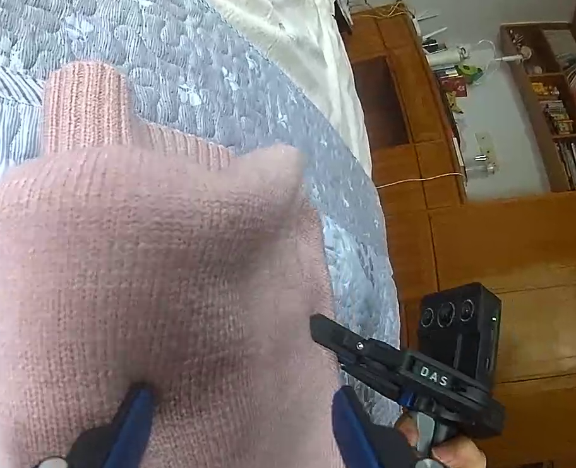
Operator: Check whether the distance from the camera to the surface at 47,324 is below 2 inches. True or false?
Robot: false
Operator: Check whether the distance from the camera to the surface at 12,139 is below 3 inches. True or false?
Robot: false
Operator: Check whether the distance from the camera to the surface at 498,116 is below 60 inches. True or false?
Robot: false
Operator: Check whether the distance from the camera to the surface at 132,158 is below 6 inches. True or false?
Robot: true
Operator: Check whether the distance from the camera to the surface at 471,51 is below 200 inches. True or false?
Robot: true
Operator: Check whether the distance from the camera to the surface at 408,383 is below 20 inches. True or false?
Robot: true
